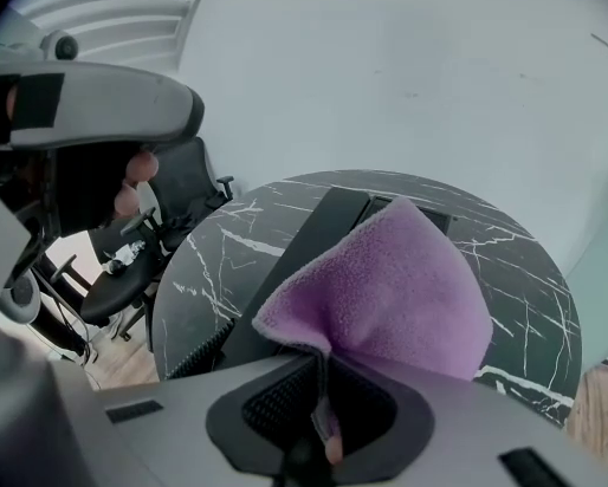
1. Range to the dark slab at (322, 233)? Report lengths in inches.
6.0 inches
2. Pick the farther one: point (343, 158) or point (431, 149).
Point (343, 158)
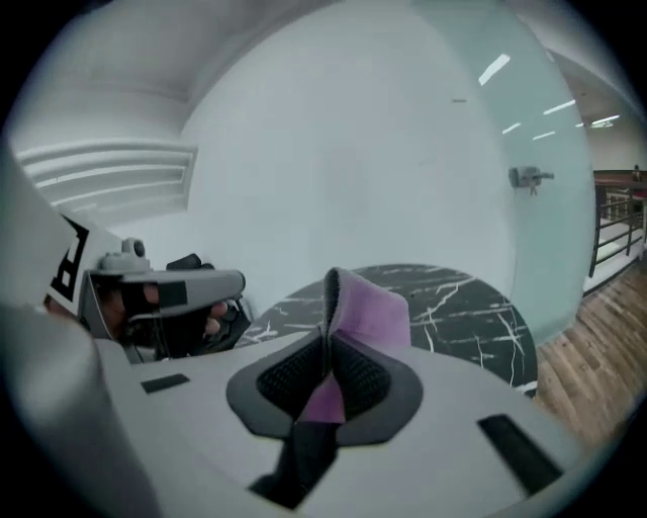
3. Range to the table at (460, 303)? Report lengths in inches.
12.4 inches
